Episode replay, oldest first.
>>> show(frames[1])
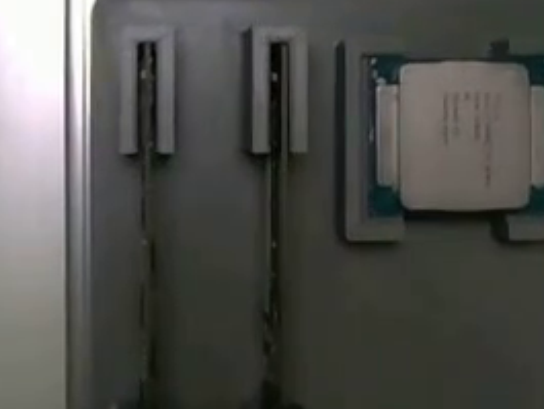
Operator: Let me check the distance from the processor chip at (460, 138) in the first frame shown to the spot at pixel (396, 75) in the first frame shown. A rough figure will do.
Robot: 25 millimetres
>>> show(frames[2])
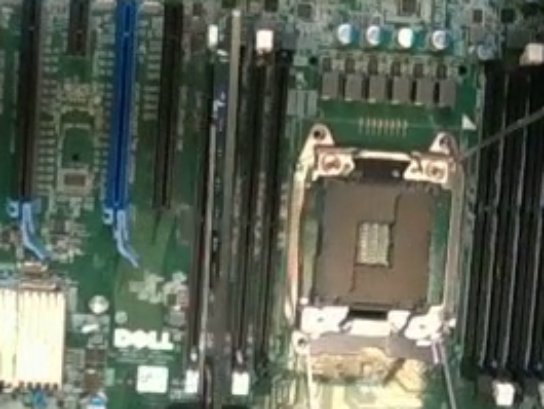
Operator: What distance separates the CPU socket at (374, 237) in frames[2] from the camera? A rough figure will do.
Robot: 378 millimetres
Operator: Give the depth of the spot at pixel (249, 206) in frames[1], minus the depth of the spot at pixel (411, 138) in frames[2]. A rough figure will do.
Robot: -131 millimetres
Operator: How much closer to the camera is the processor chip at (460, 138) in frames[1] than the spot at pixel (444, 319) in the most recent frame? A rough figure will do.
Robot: 149 millimetres
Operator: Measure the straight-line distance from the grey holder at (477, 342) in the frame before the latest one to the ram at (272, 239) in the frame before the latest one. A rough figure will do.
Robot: 70 millimetres
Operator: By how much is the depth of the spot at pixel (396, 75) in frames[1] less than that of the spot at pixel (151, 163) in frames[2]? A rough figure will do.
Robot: 124 millimetres
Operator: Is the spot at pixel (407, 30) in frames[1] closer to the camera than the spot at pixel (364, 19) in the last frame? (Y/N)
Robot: Y
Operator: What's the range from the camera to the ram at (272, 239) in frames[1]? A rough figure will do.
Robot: 241 millimetres
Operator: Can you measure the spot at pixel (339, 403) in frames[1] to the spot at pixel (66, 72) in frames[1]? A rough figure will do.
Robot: 129 millimetres
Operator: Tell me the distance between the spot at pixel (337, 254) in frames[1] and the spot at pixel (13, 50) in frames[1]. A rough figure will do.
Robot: 116 millimetres
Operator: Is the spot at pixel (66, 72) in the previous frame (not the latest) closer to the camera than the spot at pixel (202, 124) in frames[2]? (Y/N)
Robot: Y
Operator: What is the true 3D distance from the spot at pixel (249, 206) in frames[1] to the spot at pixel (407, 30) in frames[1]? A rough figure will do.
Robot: 71 millimetres
